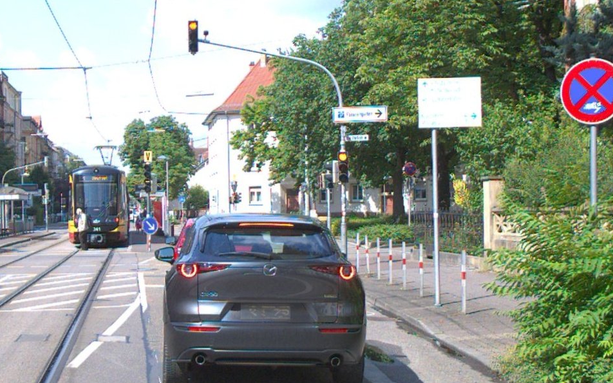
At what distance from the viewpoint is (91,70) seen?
103 ft

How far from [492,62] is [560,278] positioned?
92.1 ft

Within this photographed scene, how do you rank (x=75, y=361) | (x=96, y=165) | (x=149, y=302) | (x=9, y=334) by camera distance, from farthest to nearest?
(x=96, y=165), (x=149, y=302), (x=9, y=334), (x=75, y=361)

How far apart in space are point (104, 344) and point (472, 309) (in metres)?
6.09

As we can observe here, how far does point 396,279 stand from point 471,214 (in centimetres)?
413

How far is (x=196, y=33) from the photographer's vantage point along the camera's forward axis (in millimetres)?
28154

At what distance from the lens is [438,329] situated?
14578 millimetres

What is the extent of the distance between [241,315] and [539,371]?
311cm

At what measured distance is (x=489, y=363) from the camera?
11172mm

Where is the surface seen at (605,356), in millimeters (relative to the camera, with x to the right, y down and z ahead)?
(2414, 1282, 8620)

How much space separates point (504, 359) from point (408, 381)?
121 centimetres

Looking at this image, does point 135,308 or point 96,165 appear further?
point 96,165

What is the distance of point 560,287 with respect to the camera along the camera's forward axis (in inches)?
382

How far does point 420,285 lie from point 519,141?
5034 mm

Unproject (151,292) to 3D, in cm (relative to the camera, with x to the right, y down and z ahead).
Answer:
(-305, 189, 2024)

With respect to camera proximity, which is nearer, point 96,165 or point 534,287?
point 534,287

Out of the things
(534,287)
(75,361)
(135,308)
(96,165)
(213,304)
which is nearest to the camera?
(213,304)

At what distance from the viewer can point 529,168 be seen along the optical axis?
21.6 m

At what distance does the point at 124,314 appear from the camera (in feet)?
51.3

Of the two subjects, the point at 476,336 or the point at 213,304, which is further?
the point at 476,336

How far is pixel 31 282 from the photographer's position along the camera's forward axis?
2290 cm

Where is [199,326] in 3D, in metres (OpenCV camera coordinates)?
(-0.89, 1.07, 8.60)

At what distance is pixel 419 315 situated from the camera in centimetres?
1580
